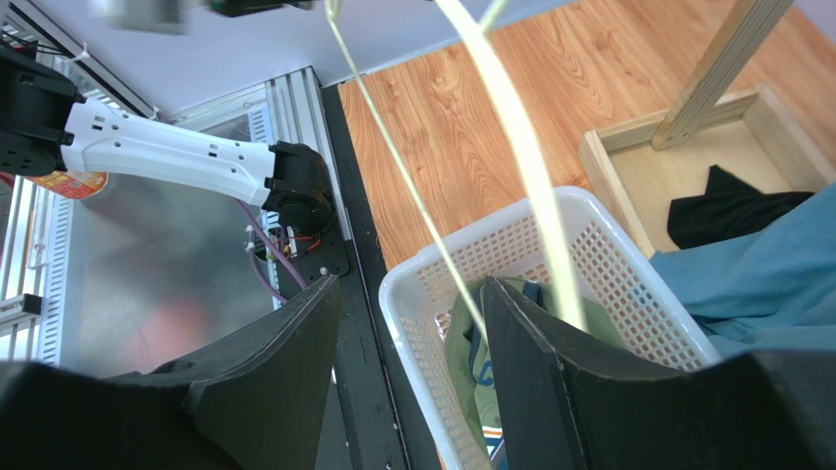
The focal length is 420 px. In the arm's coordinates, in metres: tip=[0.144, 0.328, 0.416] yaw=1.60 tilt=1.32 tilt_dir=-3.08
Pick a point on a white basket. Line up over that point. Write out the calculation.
White basket: at (494, 247)
Spot straight below the gripper: (461, 385)
Offset right in the image ≈ 0.049 m
Offset up in the image ≈ 0.147 m
Image right, in the arm's axes = (cos(yaw), sin(yaw)) = (cos(1.60), sin(1.60)) = (-0.029, 1.000)
Image up, in the arm's axes = (-sin(yaw), cos(yaw)) = (-1.000, -0.029)
Move = offset right · image right + offset up · image up = 0.049 · (-0.029, 1.000) + 0.147 · (-1.000, -0.029) = (-0.148, 0.045) m
Target = tip + move = (0.144, 0.328) + (-0.148, 0.045) = (-0.004, 0.373) m
Length of the move = √((-0.148)² + 0.045²) = 0.155 m
Lined up already (within 0.02 m)? 0.155 ≥ 0.02, so no
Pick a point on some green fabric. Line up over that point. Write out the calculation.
Green fabric: at (477, 393)
Spot straight below the gripper: (461, 385)
Offset right in the image ≈ 0.018 m
Offset up in the image ≈ -0.010 m
Image right, in the arm's axes = (cos(yaw), sin(yaw)) = (cos(1.60), sin(1.60)) = (-0.029, 1.000)
Image up, in the arm's axes = (-sin(yaw), cos(yaw)) = (-1.000, -0.029)
Move = offset right · image right + offset up · image up = 0.018 · (-0.029, 1.000) + (-0.010) · (-1.000, -0.029) = (0.009, 0.018) m
Target = tip + move = (0.144, 0.328) + (0.009, 0.018) = (0.153, 0.346) m
Length of the move = √(0.009² + 0.018²) = 0.02012 m
Lined up already (within 0.02 m)? 0.02012 ≥ 0.02, so no
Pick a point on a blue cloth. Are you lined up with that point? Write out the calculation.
Blue cloth: at (753, 281)
Spot straight below the gripper: (461, 385)
Offset right in the image ≈ 0.286 m
Offset up in the image ≈ 0.078 m
Image right, in the arm's axes = (cos(yaw), sin(yaw)) = (cos(1.60), sin(1.60)) = (-0.029, 1.000)
Image up, in the arm's axes = (-sin(yaw), cos(yaw)) = (-1.000, -0.029)
Move = offset right · image right + offset up · image up = 0.286 · (-0.029, 1.000) + 0.078 · (-1.000, -0.029) = (-0.086, 0.284) m
Target = tip + move = (0.144, 0.328) + (-0.086, 0.284) = (0.058, 0.612) m
Length of the move = √((-0.086)² + 0.284²) = 0.297 m
Lined up (within 0.02 m)? 0.297 ≥ 0.02, so no
